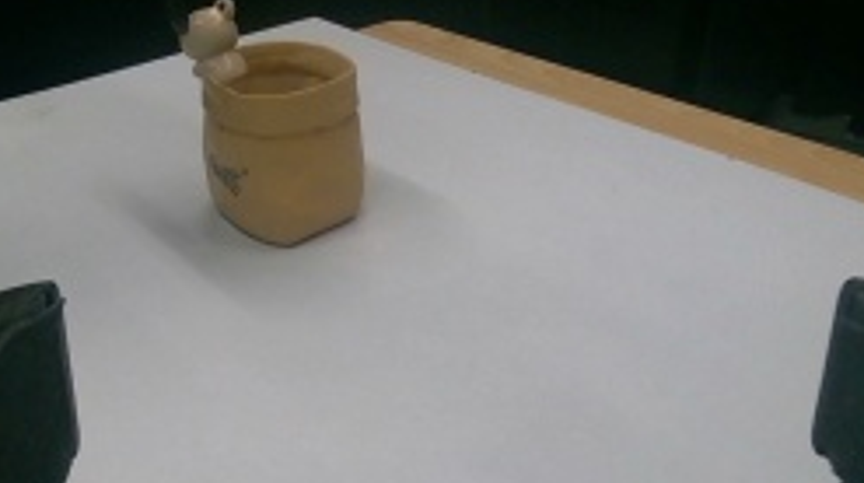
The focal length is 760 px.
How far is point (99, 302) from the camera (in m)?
0.334
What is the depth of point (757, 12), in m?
1.518
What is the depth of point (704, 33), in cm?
150.8
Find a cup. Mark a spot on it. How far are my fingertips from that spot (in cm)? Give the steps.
Where the fingertips would meet: at (433, 299), depth ≈ 11.2 cm
Cup: at (285, 145), depth ≈ 34.1 cm
Ahead = object depth − fingertip depth = 34.1 − 11.2 = 22.9 cm
Right of the fingertips ≈ -4.8 cm
Down from the fingertips ≈ -5.6 cm
Straight-line distance = √(ahead² + right² + down²) = √(22.9² + (-4.8)² + (-5.6)²) = 24.1 cm
